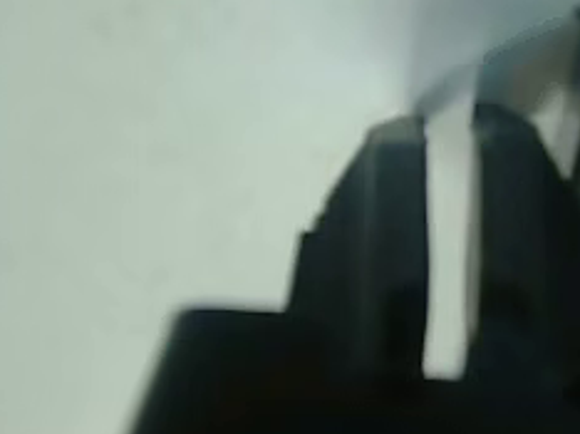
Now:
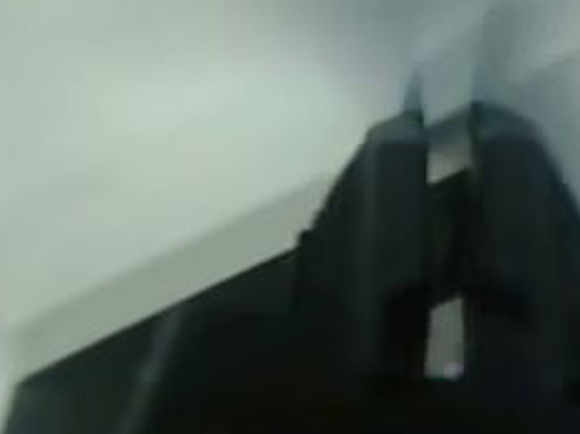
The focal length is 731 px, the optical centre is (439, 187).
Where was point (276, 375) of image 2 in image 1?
on the gripper
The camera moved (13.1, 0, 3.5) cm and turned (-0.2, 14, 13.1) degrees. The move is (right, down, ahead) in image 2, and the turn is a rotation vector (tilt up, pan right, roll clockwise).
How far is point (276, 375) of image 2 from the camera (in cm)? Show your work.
In image 1: it moves with the camera, so can't triangulate
Depth: about 5.2 cm
